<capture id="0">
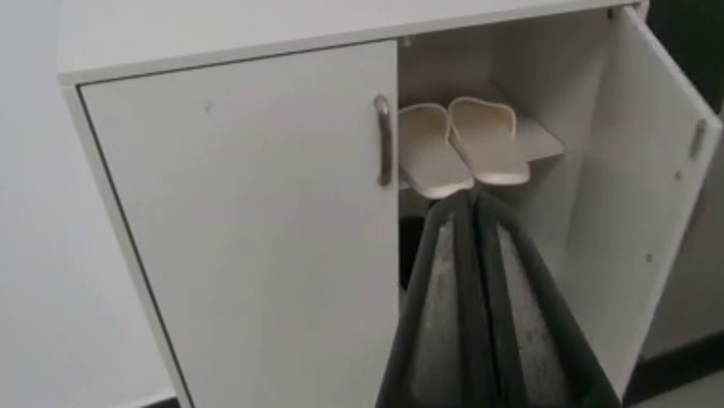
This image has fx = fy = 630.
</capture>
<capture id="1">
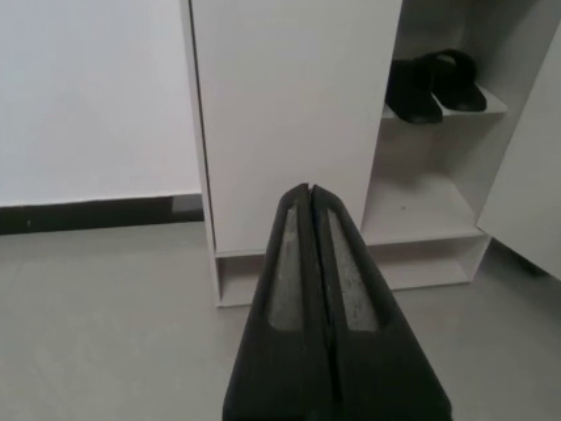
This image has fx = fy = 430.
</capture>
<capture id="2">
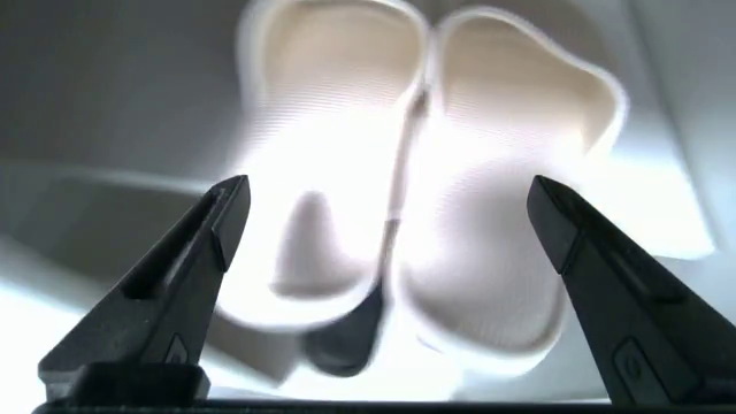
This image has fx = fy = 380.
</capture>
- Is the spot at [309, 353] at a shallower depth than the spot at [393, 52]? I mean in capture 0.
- No
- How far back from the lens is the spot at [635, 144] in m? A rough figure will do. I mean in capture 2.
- 0.23 m
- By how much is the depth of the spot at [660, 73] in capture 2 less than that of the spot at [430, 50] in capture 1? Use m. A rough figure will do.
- 0.72 m
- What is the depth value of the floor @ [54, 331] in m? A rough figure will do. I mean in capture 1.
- 0.88 m
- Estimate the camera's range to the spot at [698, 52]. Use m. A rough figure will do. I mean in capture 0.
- 0.82 m
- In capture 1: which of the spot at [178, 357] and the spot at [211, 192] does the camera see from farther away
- The spot at [178, 357]
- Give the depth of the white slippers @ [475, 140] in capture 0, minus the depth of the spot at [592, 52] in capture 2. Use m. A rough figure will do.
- 0.57 m
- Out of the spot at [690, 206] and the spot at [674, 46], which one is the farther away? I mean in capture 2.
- The spot at [674, 46]
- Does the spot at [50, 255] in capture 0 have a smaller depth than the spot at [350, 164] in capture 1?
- No
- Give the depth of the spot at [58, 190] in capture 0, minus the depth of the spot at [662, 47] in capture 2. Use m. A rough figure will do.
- 0.68 m
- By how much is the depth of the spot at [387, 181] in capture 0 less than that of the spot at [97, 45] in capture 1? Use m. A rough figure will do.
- 0.17 m
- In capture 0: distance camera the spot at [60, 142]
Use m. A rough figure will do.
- 0.90 m
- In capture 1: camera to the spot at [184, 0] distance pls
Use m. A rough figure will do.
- 0.52 m
